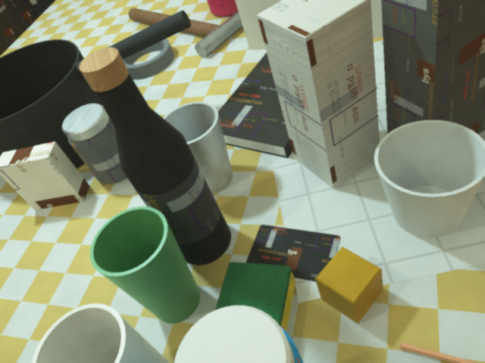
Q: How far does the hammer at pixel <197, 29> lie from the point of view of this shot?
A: Approximately 0.772 metres.
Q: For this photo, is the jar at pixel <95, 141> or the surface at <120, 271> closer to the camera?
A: The surface at <120, 271>.
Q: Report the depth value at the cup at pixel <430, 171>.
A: Approximately 0.428 metres.
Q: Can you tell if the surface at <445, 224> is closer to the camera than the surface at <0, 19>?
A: Yep.
